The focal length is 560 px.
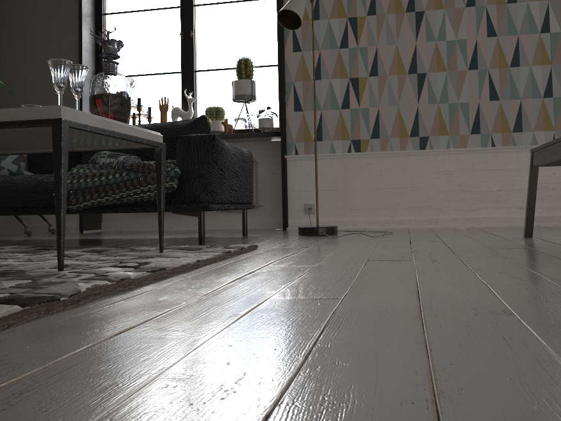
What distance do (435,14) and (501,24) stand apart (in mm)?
498

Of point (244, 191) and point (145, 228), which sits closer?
point (244, 191)

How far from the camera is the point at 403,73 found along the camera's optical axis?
4.31 metres

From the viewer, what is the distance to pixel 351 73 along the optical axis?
4.40m

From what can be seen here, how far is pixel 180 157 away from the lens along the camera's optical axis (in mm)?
2997

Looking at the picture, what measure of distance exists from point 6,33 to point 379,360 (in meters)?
5.37

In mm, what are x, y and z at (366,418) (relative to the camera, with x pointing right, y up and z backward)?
(80, -192, -535)

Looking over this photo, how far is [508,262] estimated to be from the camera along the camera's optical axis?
179cm

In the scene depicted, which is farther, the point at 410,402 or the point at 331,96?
the point at 331,96

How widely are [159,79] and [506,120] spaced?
36138mm

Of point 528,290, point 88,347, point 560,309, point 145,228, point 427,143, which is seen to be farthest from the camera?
point 145,228

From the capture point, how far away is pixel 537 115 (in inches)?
162

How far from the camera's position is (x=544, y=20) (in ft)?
13.4

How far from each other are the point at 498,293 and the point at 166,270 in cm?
90

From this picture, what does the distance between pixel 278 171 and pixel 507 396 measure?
14.1 ft

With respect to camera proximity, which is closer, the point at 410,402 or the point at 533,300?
the point at 410,402

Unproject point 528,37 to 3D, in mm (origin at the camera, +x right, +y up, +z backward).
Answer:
(1855, 1290, -4116)

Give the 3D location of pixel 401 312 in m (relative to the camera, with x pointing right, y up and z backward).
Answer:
(0.22, -0.19, -1.03)

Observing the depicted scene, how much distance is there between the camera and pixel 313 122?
4476 mm

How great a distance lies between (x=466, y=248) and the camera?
234 centimetres

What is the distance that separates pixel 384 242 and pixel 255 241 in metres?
0.73

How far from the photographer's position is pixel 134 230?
5098 mm

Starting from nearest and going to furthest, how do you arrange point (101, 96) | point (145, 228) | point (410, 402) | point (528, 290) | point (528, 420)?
point (528, 420), point (410, 402), point (528, 290), point (101, 96), point (145, 228)
